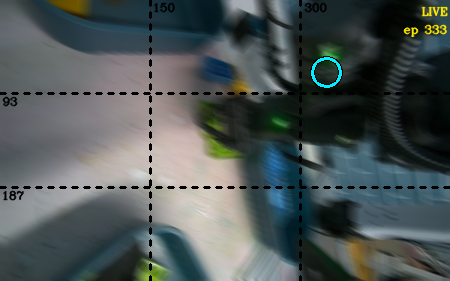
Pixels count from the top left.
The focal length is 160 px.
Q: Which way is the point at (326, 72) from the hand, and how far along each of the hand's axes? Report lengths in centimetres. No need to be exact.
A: right 8 cm / up 8 cm / forward 7 cm
